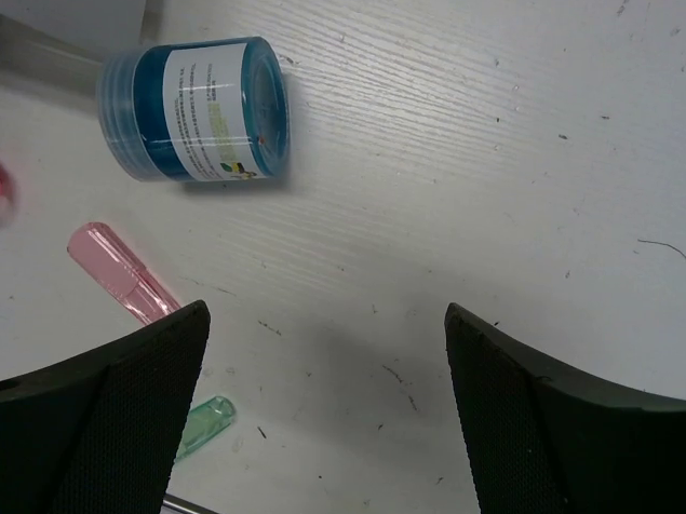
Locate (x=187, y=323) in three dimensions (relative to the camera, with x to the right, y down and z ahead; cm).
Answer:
(-4.7, 2.0, 12.8)

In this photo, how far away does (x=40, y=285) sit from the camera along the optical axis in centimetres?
27.7

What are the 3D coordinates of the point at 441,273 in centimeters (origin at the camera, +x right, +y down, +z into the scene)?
(5.6, 1.0, 24.1)

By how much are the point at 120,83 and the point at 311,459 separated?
0.24 meters

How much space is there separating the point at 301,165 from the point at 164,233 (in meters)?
0.10

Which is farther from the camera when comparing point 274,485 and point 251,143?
point 274,485

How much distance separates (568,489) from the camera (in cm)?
6.8

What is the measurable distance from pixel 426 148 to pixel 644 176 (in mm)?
114

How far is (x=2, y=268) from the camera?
278mm

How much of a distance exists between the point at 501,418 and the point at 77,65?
0.29 m

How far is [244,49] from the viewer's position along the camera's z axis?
0.18m

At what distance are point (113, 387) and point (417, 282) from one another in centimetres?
18.1

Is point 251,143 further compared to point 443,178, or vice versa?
point 443,178

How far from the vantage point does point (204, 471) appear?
28.4 centimetres

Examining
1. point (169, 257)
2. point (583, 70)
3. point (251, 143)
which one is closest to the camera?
point (251, 143)

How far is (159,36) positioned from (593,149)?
24.5cm

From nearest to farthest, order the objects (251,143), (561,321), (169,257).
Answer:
1. (251,143)
2. (561,321)
3. (169,257)

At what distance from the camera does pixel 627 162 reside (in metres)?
0.22

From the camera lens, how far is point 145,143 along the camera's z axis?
0.628 ft

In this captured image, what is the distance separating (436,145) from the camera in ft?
0.75

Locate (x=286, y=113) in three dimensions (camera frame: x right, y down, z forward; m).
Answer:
(-0.031, -0.078, 0.232)

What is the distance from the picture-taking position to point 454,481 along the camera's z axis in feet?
0.86

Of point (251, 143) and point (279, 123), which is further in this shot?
point (279, 123)
